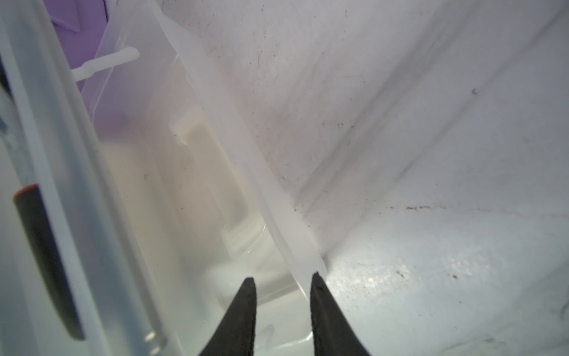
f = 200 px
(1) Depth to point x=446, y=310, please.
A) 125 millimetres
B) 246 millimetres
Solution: A
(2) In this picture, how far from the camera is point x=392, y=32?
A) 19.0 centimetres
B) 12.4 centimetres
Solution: B
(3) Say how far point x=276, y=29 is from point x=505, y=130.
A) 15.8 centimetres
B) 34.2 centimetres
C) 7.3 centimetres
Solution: A
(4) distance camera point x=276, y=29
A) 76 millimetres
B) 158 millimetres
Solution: B
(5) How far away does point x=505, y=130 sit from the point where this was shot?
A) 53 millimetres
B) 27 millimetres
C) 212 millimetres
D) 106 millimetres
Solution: D
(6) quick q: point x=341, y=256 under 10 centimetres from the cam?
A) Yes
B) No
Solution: B
